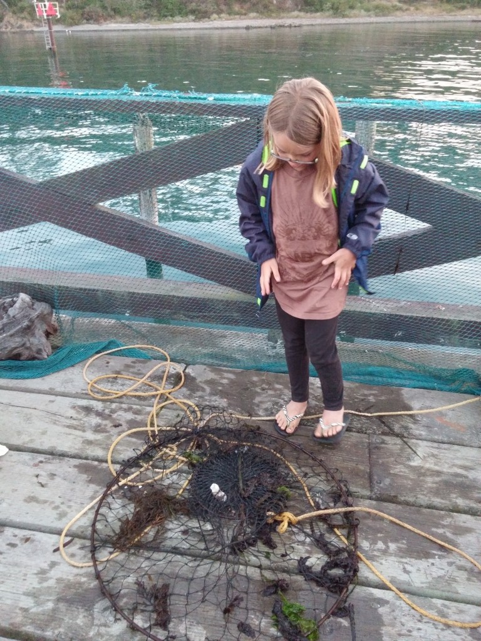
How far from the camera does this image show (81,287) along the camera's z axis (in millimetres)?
3914

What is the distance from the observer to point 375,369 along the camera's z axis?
348 centimetres

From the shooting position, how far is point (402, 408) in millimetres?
3125

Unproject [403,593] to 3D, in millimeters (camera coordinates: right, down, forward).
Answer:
(600, 1009, 2057)

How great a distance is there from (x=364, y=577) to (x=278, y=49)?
4017 centimetres

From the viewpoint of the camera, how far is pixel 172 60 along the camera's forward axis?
32.6 m

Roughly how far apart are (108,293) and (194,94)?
1.46 metres

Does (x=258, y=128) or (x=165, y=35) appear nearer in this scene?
(x=258, y=128)

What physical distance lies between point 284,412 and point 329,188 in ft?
4.03

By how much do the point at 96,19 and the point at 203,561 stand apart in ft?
227

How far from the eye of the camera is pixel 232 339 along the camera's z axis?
3.89 meters

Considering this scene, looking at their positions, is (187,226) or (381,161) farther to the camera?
(187,226)

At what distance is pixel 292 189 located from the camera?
2.42m

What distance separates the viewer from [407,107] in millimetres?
2982

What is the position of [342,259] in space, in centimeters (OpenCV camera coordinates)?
(45, -27, 247)

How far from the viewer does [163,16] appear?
206 feet

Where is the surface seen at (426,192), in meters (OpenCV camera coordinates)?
(1.07, -0.73, 3.20)

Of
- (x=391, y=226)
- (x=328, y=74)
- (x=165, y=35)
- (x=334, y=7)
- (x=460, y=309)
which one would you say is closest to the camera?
(x=460, y=309)

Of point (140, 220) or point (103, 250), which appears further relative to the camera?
point (103, 250)

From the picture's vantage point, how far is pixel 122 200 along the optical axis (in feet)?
20.4

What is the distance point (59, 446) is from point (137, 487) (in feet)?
1.72

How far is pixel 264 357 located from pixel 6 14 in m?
68.5

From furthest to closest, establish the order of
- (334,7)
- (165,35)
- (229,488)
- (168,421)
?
(334,7) > (165,35) > (168,421) > (229,488)
